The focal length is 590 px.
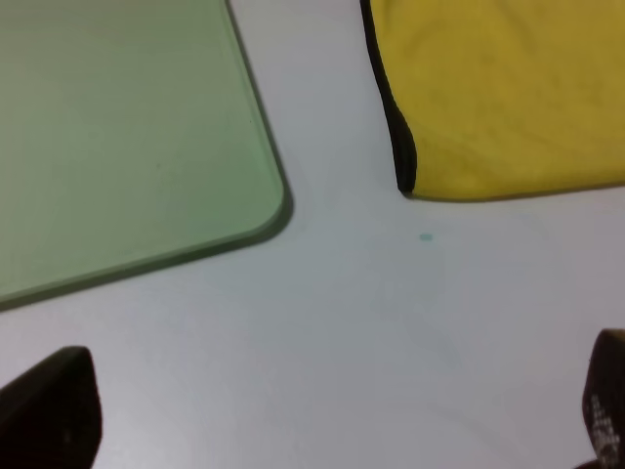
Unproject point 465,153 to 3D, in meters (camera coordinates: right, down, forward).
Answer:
(0.103, -0.052, 0.399)

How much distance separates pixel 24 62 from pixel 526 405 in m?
0.42

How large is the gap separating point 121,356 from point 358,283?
14.8cm

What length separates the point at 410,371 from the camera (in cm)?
33.8

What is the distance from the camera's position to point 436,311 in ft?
1.17

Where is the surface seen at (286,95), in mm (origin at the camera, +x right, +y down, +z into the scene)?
(-19, -102, 448)

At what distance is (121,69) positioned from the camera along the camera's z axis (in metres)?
0.45

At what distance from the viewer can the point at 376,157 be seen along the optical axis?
415 mm

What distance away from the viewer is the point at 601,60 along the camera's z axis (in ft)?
1.43

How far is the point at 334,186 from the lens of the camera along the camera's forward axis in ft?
1.33

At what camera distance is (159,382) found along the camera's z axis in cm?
34.2

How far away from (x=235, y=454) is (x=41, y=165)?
23.5cm

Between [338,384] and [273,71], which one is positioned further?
[273,71]

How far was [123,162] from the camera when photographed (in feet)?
1.33

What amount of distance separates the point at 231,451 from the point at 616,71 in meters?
0.37

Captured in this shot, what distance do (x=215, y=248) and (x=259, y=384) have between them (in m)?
0.09

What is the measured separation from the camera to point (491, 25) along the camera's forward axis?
44.8 cm

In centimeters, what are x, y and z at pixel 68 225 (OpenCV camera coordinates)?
(-15.6, -0.4, 38.6)

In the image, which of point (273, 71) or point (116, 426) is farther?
point (273, 71)

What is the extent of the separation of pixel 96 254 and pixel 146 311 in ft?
0.16
